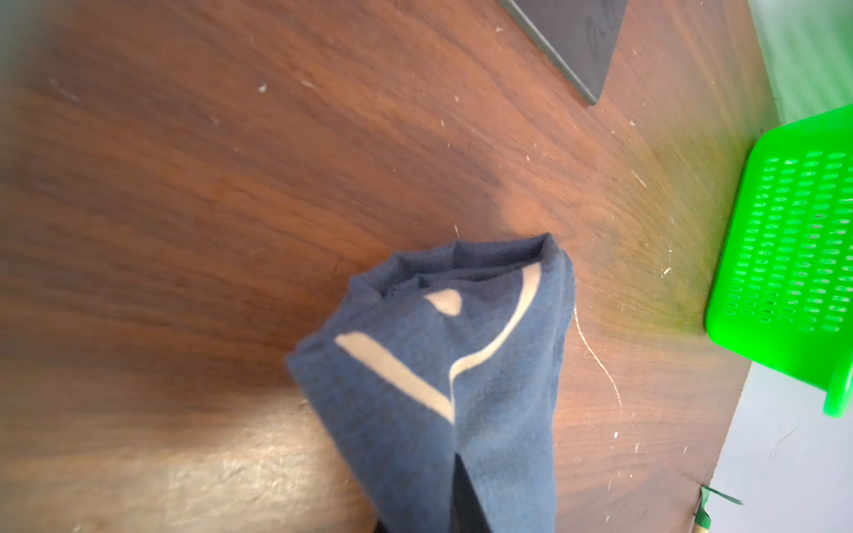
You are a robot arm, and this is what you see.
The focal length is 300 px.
Operator: State whether the fabric @ (457, 306) appears to the left or right of the gripper in the photo.
A: left B: right
Robot: B
Operator: which way from the green basket @ (774, 272) is the gripper in the image, left or right?
A: right B: left
Robot: B
Operator: If the fabric @ (457, 306) stays put, does the green basket @ (774, 272) need a nudge closer to the camera or farther from the camera to meet it?
A: farther B: closer
Robot: B
